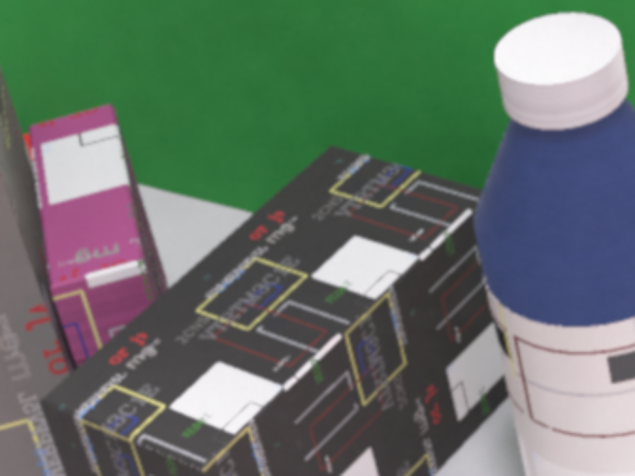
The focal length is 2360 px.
**Question:** Give me the range from the camera to the bottle at pixel column 605, row 320. Tell me briefly.
**Answer:** Looks like 22.4 inches.

**Question:** Compute the depth of point column 244, row 61 in camera coordinates. Answer in a sentence.
**Answer:** I'd say 29.8 inches.

**Question:** How much larger is the depth of point column 396, row 140 than that of point column 477, row 215? Tell me briefly.
**Answer:** 5.9 inches.

**Question:** Can you estimate how far the bottle at pixel column 605, row 320 is from point column 477, row 215? Tell me briefly.
**Answer:** Best guess: 1.7 inches.

